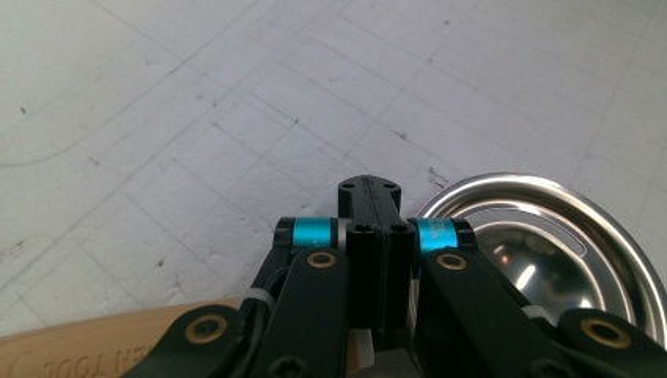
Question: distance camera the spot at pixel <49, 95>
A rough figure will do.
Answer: 0.13m

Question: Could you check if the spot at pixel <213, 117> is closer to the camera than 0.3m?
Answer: Yes

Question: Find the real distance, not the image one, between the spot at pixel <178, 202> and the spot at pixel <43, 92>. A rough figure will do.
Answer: 0.08m

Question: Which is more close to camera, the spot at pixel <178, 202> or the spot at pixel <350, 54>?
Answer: The spot at pixel <178, 202>

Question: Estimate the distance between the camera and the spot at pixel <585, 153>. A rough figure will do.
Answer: 0.13m

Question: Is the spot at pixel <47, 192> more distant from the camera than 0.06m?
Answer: Yes

